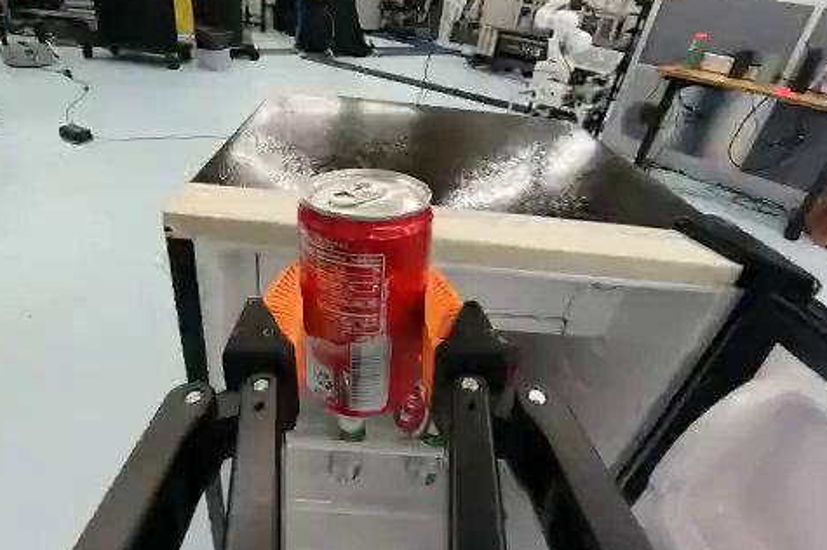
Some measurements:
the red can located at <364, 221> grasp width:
4.9 centimeters
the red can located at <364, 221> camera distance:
15.2 centimeters
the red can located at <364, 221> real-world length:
10.5 centimeters
